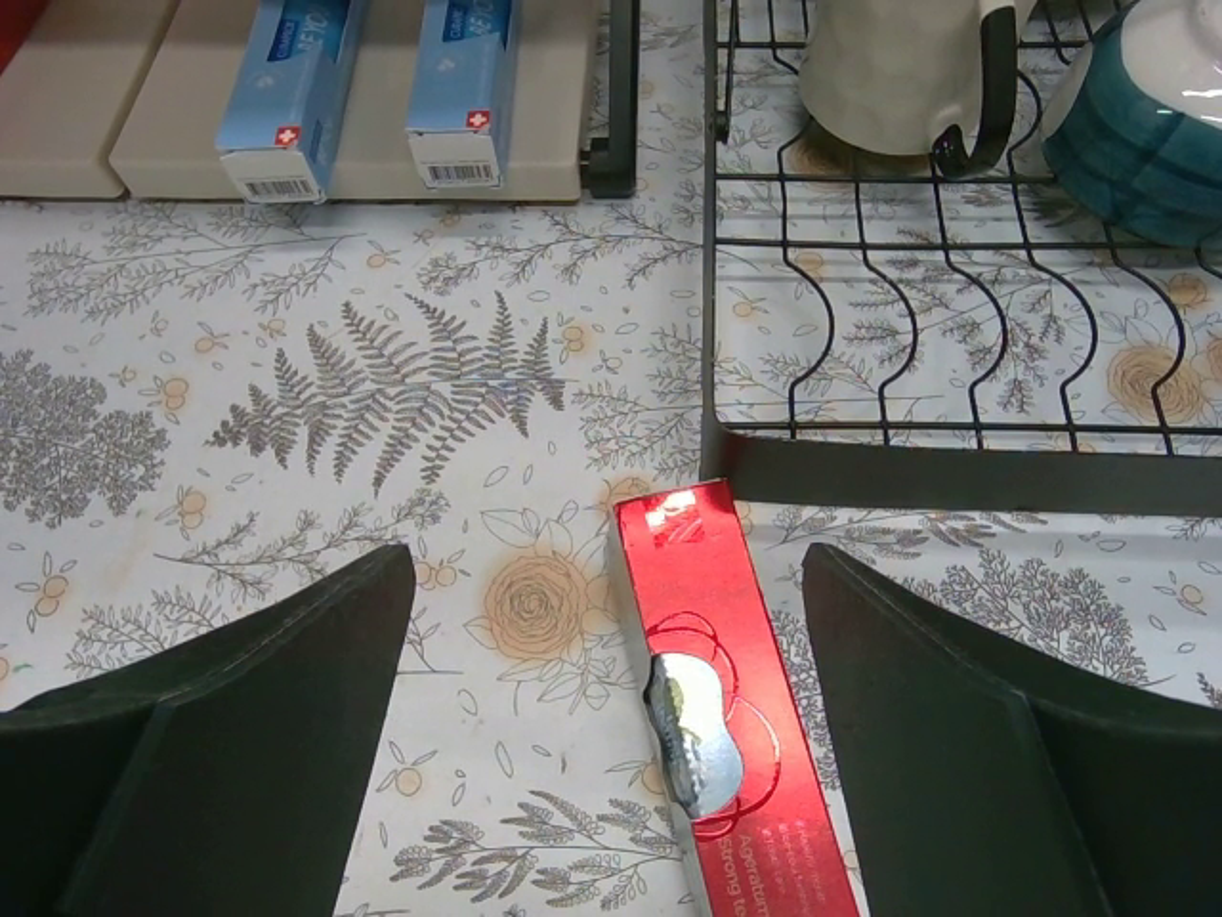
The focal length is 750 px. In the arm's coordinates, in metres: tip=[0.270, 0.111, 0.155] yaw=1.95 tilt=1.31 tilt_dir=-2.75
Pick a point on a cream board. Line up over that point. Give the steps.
Cream board: at (163, 157)
Where the gripper would land: (627, 680)
Gap right in the picture ≈ -0.222 m
Gap up in the picture ≈ 0.239 m
Picture right, in the arm's axes = (cos(yaw), sin(yaw)) = (cos(1.95), sin(1.95)) = (-0.370, 0.929)
Picture up, in the arm's axes = (-sin(yaw), cos(yaw)) = (-0.929, -0.370)
Move = gap right × picture right + gap up × picture up = -0.222 × (-0.370, 0.929) + 0.239 × (-0.929, -0.370) = (-0.140, -0.295) m
New position = tip + move = (0.270, 0.111) + (-0.140, -0.295) = (0.130, -0.184) m
Distance to move = √((-0.140)² + (-0.295)²) = 0.327 m
Lined up before moving (within 0.02 m)? 0.327 ≥ 0.02, so no
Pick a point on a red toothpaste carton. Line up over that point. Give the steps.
Red toothpaste carton: at (760, 854)
Where the gripper would land: (627, 680)
Gap right in the picture ≈ 0.039 m
Gap up in the picture ≈ -0.055 m
Picture right, in the arm's axes = (cos(yaw), sin(yaw)) = (cos(1.95), sin(1.95)) = (-0.370, 0.929)
Picture up, in the arm's axes = (-sin(yaw), cos(yaw)) = (-0.929, -0.370)
Move = gap right × picture right + gap up × picture up = 0.039 × (-0.370, 0.929) + (-0.055) × (-0.929, -0.370) = (0.037, 0.057) m
New position = tip + move = (0.270, 0.111) + (0.037, 0.057) = (0.307, 0.168) m
Distance to move = √(0.037² + 0.057²) = 0.068 m
Lined up before moving (within 0.02 m)? 0.068 ≥ 0.02, so no
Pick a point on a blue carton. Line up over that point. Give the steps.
Blue carton: at (277, 138)
Where the gripper would land: (627, 680)
Gap right in the picture ≈ -0.143 m
Gap up in the picture ≈ 0.210 m
Picture right, in the arm's axes = (cos(yaw), sin(yaw)) = (cos(1.95), sin(1.95)) = (-0.370, 0.929)
Picture up, in the arm's axes = (-sin(yaw), cos(yaw)) = (-0.929, -0.370)
Move = gap right × picture right + gap up × picture up = -0.143 × (-0.370, 0.929) + 0.210 × (-0.929, -0.370) = (-0.142, -0.211) m
New position = tip + move = (0.270, 0.111) + (-0.142, -0.211) = (0.128, -0.100) m
Distance to move = √((-0.142)² + (-0.211)²) = 0.254 m
Lined up before moving (within 0.02 m)? 0.254 ≥ 0.02, so no
